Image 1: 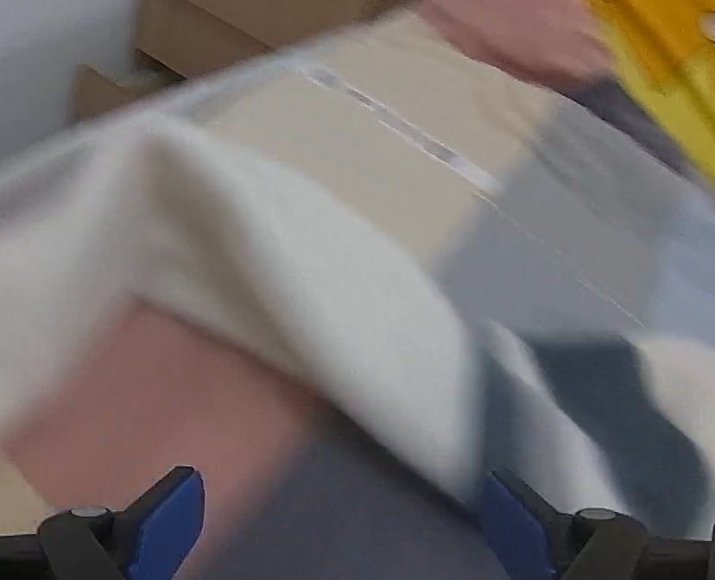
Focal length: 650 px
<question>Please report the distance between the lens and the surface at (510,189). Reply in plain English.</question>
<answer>The z-distance from the camera to the surface at (510,189) is 512mm.</answer>
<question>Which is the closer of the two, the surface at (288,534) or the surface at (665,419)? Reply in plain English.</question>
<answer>Of the surface at (665,419) and the surface at (288,534), the one nearer the lens is the surface at (288,534).</answer>
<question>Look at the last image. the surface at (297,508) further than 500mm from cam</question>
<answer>no</answer>
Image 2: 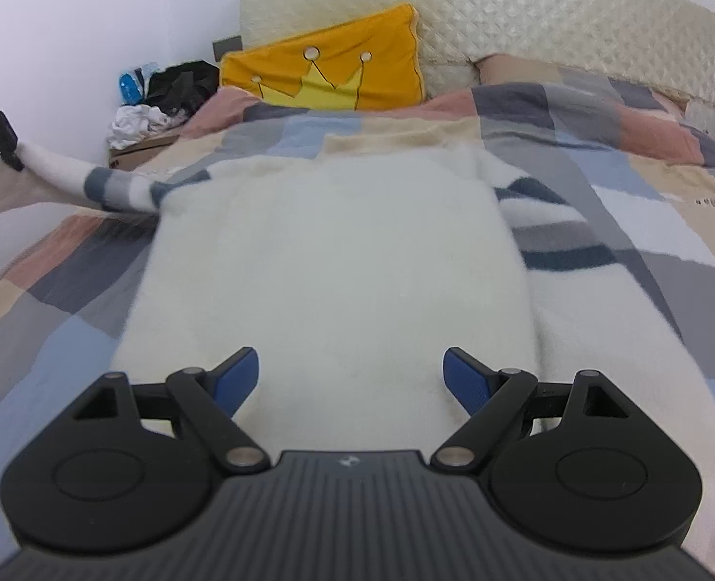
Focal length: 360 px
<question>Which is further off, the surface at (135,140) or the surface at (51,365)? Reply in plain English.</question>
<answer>Checking the surface at (135,140) against the surface at (51,365), the farther from the camera turns out to be the surface at (135,140).</answer>
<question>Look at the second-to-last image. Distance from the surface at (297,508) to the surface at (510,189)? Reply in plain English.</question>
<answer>The straight-line distance between the surface at (510,189) and the surface at (297,508) is 339mm.</answer>
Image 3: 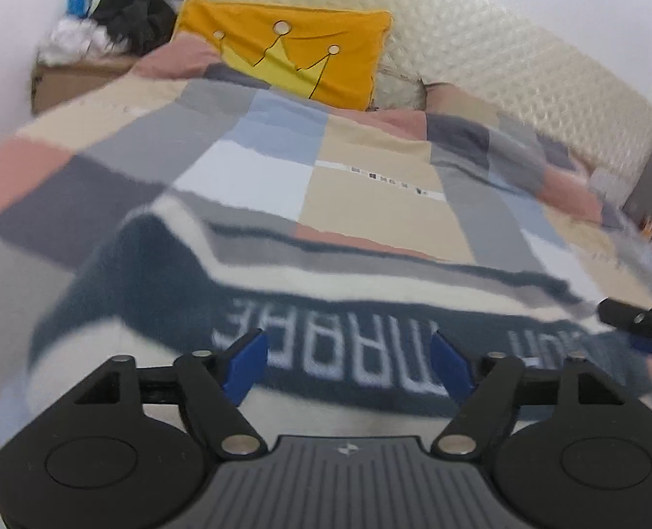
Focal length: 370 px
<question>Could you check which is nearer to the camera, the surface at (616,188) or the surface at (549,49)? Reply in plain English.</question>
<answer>Comparing the surface at (616,188) with the surface at (549,49), the nearer to the camera is the surface at (549,49).</answer>
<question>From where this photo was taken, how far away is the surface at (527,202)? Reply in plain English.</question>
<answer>The camera is separated from the surface at (527,202) by 785mm.</answer>
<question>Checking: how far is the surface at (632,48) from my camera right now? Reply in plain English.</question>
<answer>The camera's distance to the surface at (632,48) comes out to 863mm.</answer>
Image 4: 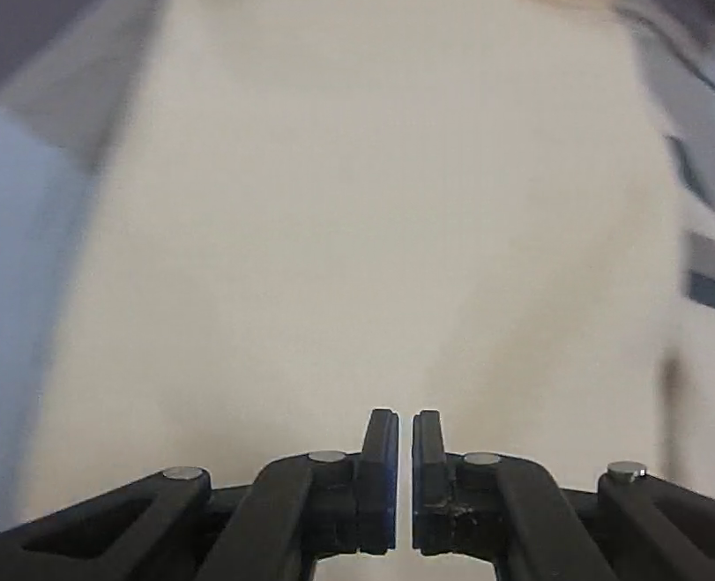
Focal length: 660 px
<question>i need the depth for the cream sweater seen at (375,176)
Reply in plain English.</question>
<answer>The range from the camera to the cream sweater seen at (375,176) is 365mm.</answer>
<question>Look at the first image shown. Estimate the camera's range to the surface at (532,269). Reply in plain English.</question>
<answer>Along the camera's viewing axis, the surface at (532,269) is 447mm out.</answer>
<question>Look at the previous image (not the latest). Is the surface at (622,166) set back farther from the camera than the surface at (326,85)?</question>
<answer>yes</answer>
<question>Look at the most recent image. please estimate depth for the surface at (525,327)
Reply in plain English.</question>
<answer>Along the camera's viewing axis, the surface at (525,327) is 348mm out.</answer>
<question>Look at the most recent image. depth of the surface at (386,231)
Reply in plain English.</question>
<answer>Relative to the camera, the surface at (386,231) sits at a depth of 346mm.</answer>
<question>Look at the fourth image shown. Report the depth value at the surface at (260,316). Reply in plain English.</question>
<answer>As far as I can tell, the surface at (260,316) is 291mm from the camera.</answer>
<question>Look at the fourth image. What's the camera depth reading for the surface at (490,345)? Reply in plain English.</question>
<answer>In camera coordinates, the surface at (490,345) has a depth of 335mm.</answer>
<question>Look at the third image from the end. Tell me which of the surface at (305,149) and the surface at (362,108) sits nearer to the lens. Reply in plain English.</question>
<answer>Checking the surface at (305,149) against the surface at (362,108), the one with less depth is the surface at (305,149).</answer>
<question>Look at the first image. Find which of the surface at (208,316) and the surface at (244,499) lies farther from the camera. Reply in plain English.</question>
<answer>Of the surface at (208,316) and the surface at (244,499), the one with the larger depth is the surface at (208,316).</answer>
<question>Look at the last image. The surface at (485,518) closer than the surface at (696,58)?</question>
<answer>yes</answer>
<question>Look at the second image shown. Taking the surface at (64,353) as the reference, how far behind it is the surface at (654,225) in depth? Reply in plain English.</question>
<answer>The surface at (654,225) sits deeper in the scene than the surface at (64,353), by 99mm.</answer>
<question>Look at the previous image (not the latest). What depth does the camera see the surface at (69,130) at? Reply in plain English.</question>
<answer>The camera sees the surface at (69,130) at a depth of 456mm.</answer>
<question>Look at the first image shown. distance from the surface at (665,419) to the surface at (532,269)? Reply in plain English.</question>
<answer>The straight-line distance between the surface at (665,419) and the surface at (532,269) is 141mm.</answer>
